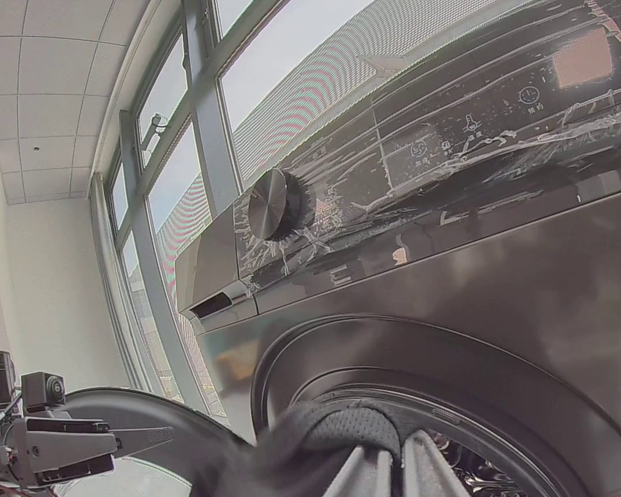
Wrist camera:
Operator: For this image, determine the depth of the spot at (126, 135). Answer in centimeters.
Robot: Around 268.3 centimeters.
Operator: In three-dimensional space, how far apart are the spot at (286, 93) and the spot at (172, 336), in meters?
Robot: Roughly 2.024 meters.
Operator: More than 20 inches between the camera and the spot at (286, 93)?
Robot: Yes
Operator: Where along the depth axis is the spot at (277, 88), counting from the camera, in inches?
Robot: 50.9 inches, roughly.
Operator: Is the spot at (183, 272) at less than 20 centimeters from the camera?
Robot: No
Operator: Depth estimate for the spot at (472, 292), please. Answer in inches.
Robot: I'd estimate 6.0 inches.
